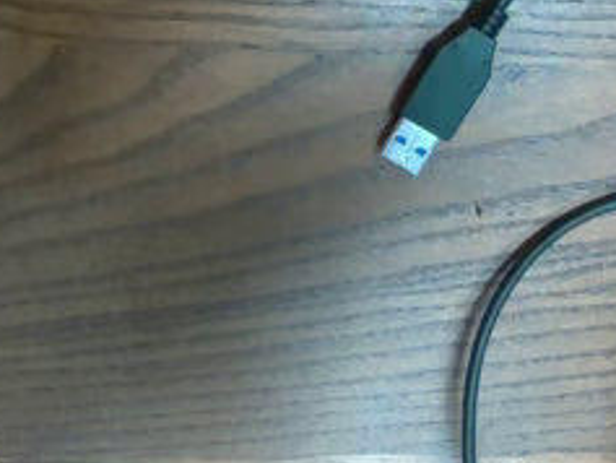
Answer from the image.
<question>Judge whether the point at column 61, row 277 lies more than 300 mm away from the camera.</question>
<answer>No.</answer>
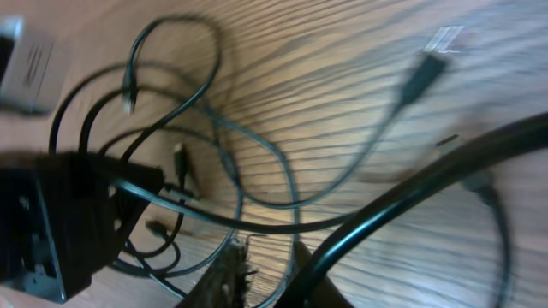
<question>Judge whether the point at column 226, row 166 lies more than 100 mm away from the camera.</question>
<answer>Yes.</answer>
